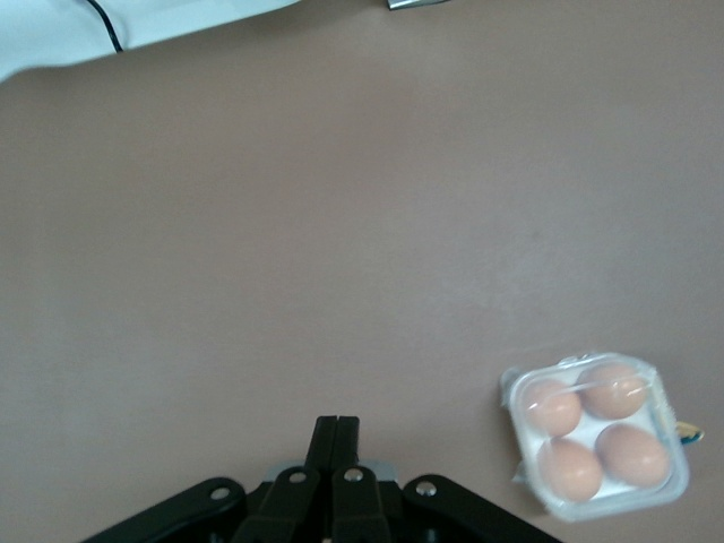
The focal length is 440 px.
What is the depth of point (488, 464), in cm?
34.9
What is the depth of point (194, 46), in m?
0.448
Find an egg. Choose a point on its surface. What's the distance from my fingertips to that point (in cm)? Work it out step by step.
Where the fingertips would meet: pixel (338, 442), depth ≈ 16.4 cm
Egg: pixel (635, 457), depth ≈ 29.0 cm
Ahead = object depth - fingertip depth = 29.0 - 16.4 = 12.6 cm
Right of the fingertips ≈ 19.0 cm
Down from the fingertips ≈ 5.9 cm
Total distance = √(ahead² + right² + down²) = √(12.6² + 19.0² + 5.9²) = 23.5 cm
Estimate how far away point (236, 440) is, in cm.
37.1
